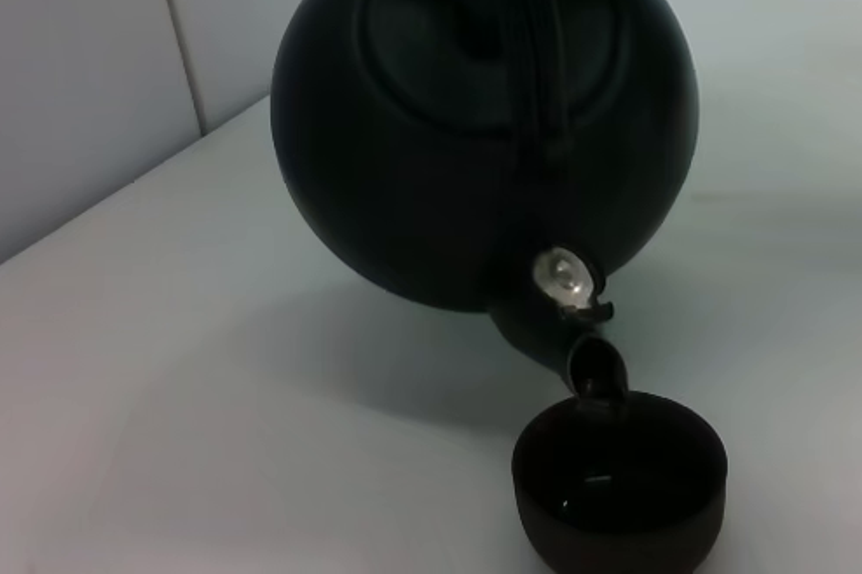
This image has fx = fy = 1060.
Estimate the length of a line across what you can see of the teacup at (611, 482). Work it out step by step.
True span ≈ 4.9 cm
Edges: (513, 482), (725, 482)
Span in the image = 725 - 513 = 212 px
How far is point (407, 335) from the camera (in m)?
0.36
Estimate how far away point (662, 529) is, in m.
0.23
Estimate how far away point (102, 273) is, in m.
0.44
